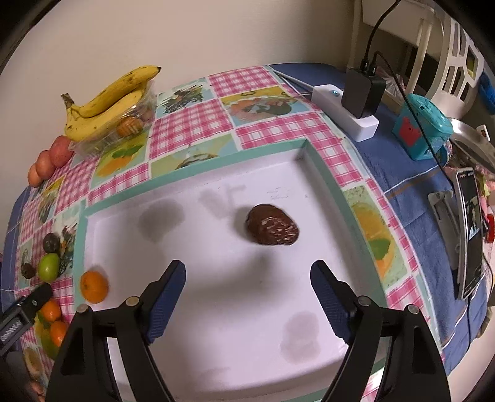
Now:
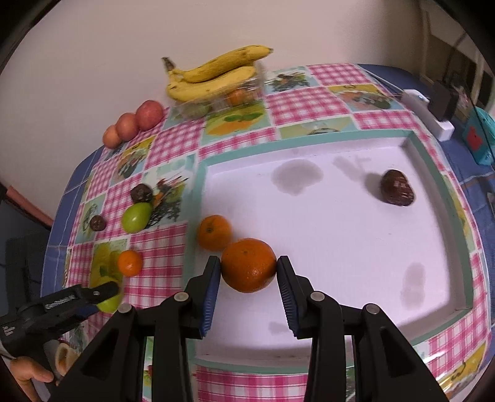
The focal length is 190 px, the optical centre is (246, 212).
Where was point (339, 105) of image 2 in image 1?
[222, 121]
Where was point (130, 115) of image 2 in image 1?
[46, 152]
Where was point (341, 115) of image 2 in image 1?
[220, 134]
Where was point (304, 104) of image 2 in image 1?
[185, 127]
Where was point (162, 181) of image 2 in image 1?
[65, 229]
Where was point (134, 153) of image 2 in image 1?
[49, 195]
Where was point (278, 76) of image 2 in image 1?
[175, 94]
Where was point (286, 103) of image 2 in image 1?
[168, 128]
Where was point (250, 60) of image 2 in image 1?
[137, 84]
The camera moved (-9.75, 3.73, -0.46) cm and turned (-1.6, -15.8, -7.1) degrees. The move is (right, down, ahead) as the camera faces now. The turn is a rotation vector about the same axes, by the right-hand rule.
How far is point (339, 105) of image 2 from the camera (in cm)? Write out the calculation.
Same point in image 1: (222, 121)
Lens distortion: too large to triangulate
Depth by eye: about 24.0 cm
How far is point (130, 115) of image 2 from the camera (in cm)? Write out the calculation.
Same point in image 1: (46, 152)
Lens distortion: too large to triangulate
Depth by eye: about 38.3 cm
